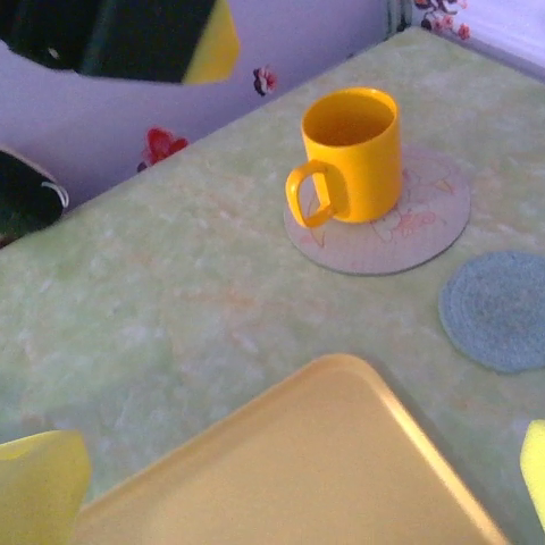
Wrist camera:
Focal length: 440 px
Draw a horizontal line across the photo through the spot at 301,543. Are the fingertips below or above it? Above
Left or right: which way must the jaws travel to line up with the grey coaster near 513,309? right
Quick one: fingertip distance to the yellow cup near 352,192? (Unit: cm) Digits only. 31
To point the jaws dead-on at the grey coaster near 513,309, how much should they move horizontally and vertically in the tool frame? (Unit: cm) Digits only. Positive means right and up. [+17, -9]
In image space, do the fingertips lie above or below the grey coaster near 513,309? Below
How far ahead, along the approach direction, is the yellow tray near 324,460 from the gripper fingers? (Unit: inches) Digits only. 6
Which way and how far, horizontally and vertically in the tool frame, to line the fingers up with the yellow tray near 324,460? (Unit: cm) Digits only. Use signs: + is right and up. [+2, -17]
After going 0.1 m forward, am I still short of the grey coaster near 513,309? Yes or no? Yes
